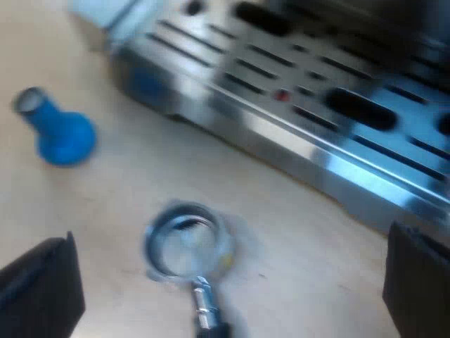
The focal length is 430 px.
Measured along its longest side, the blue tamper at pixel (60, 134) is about 7 cm.
